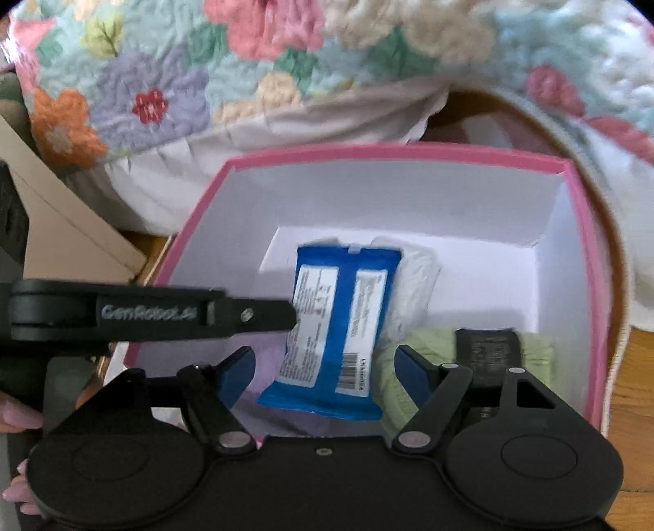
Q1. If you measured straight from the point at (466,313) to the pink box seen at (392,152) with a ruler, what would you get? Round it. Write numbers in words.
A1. thirteen centimetres

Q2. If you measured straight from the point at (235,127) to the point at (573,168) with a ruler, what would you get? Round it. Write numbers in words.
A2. thirty centimetres

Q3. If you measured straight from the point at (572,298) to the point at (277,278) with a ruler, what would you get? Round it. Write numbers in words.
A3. twenty-five centimetres

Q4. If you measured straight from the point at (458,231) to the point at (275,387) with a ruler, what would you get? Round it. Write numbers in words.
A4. nineteen centimetres

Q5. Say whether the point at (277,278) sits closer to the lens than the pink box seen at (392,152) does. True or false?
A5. false

